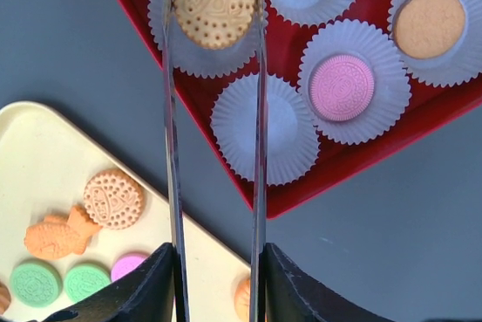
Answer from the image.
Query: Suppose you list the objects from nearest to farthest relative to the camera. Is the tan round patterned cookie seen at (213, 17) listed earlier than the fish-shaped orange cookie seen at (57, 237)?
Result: yes
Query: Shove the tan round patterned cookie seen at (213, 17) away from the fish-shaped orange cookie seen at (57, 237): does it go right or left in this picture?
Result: right
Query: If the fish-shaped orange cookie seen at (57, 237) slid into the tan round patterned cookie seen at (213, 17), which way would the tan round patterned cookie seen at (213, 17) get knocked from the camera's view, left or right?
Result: right
